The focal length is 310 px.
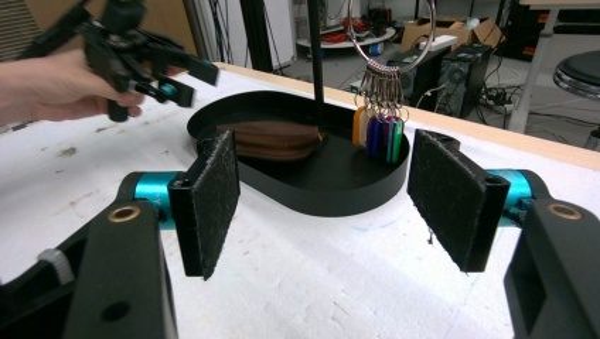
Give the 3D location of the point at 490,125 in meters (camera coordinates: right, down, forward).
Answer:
(0.992, -0.230, 1.591)

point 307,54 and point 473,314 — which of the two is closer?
point 473,314

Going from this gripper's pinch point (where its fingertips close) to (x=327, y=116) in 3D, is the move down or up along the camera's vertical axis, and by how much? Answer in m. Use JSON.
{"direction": "up", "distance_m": 0.075}

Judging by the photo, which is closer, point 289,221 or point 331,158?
point 289,221

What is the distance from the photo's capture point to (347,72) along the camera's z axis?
8.172 feet

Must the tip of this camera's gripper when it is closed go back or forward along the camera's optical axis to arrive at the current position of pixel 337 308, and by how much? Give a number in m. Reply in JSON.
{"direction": "forward", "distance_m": 0.093}

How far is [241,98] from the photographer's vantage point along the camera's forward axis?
1.532ft

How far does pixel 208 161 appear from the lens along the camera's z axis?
84mm

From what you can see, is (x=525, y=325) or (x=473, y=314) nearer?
(x=525, y=325)

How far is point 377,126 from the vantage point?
1.012 ft

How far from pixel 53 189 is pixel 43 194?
1.0cm

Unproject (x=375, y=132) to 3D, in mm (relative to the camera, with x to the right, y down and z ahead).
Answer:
(77, -37, 311)

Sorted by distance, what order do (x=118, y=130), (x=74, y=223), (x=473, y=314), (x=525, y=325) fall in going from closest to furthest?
(x=525, y=325) < (x=473, y=314) < (x=74, y=223) < (x=118, y=130)

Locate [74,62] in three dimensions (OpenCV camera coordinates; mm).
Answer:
(-236, -112, 320)

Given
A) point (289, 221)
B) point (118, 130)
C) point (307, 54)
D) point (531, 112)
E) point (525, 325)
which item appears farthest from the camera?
point (307, 54)

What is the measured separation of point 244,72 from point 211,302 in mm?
560

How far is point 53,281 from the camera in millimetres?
60

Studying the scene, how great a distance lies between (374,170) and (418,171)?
21.4 cm

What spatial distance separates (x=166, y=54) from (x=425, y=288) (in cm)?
35.7

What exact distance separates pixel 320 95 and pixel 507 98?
180.0 centimetres

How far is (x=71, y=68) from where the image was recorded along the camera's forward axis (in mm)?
317

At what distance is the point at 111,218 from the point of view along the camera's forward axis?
0.064 metres

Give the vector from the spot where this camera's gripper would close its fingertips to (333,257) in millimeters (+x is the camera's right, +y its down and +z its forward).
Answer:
(17, 63, 127)

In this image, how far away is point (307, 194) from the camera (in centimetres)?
26.6

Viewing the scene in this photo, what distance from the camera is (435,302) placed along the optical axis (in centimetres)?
20.1

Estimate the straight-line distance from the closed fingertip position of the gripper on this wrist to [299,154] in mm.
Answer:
231

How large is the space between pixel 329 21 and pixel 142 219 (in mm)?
3269
